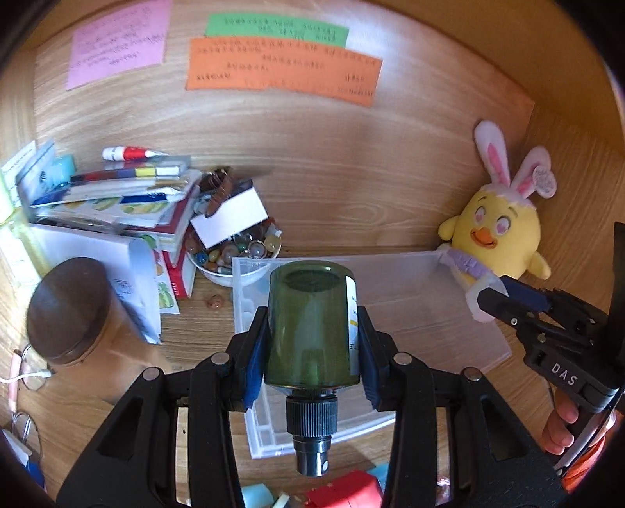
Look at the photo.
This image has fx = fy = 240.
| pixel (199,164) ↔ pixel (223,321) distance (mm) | 187 |
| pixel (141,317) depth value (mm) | 181 |
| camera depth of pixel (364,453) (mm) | 160 |
